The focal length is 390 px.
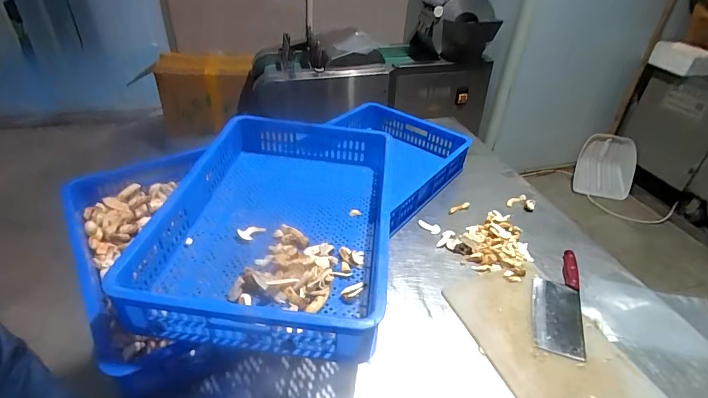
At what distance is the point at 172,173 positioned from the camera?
1.068 metres

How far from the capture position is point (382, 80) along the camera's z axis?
6.918ft

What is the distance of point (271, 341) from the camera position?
0.598 metres

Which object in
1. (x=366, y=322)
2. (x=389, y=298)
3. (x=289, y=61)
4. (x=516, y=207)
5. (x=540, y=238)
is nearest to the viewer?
(x=366, y=322)

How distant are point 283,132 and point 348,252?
443mm

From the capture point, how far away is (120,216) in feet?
2.978

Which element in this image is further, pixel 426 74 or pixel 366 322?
pixel 426 74

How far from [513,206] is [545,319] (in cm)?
42.2

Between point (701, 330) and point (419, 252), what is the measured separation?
0.604m

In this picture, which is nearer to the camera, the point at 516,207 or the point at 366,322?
the point at 366,322

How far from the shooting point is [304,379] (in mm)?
678

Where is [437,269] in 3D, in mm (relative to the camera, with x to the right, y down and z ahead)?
(196, 166, 914)

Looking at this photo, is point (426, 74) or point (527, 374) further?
point (426, 74)

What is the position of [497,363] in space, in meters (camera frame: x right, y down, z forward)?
(0.266, 0.306, 0.724)

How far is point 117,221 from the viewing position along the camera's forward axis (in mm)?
899

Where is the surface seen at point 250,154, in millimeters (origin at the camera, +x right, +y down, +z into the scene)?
(-279, -122, 1058)

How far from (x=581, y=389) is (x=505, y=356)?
133mm

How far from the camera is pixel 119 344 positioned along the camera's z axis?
66.8 cm

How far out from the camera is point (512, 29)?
91.36 inches

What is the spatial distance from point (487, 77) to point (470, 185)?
1281 mm

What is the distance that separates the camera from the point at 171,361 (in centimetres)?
66.2

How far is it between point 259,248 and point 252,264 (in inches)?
1.75

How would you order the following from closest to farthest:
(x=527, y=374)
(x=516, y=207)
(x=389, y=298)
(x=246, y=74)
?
(x=527, y=374) → (x=389, y=298) → (x=516, y=207) → (x=246, y=74)
